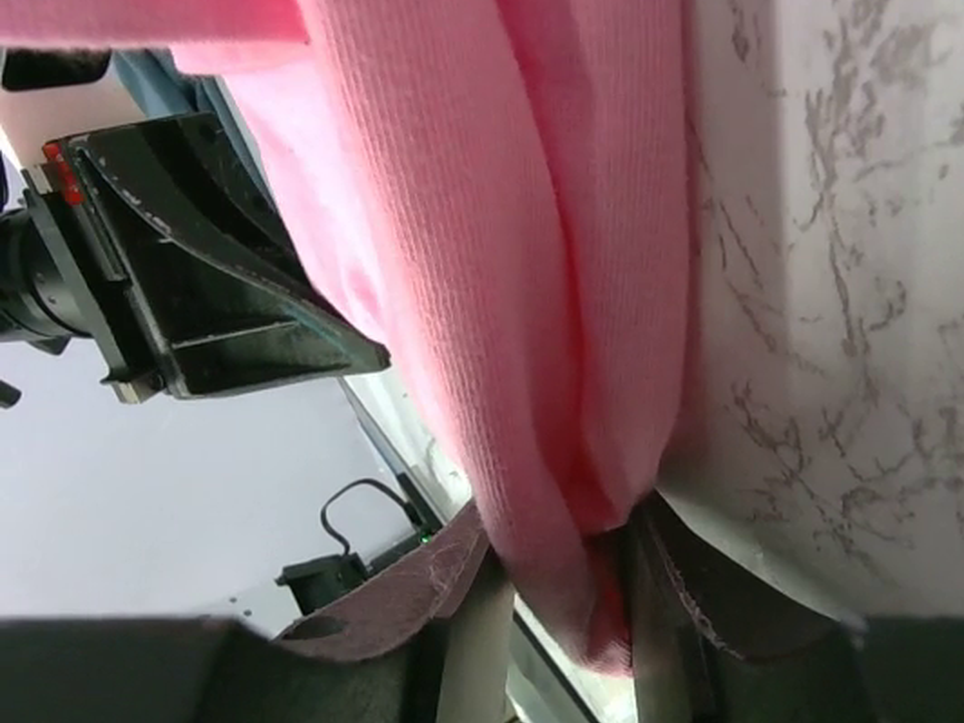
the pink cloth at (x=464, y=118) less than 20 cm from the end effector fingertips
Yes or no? yes
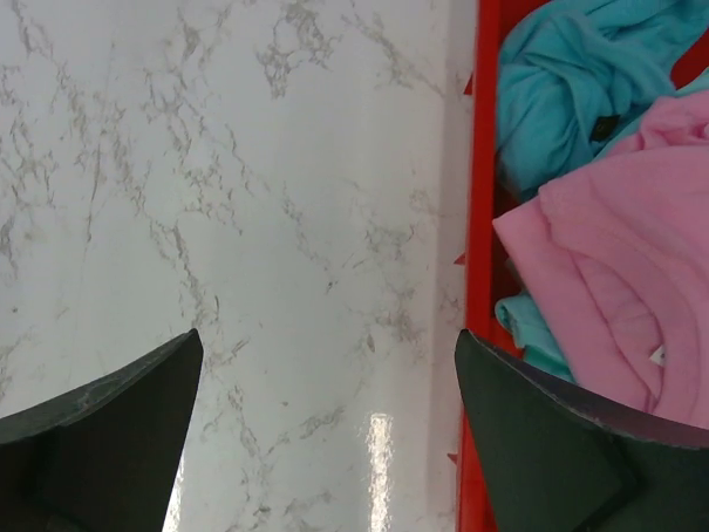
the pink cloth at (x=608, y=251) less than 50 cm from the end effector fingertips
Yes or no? yes
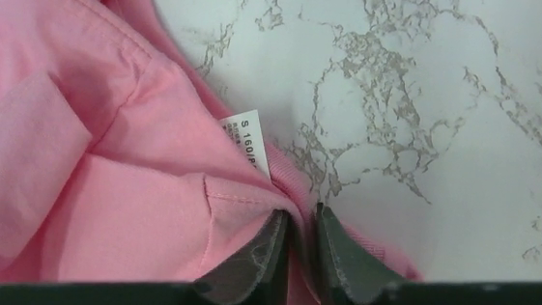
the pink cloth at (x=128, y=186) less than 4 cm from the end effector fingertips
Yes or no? no
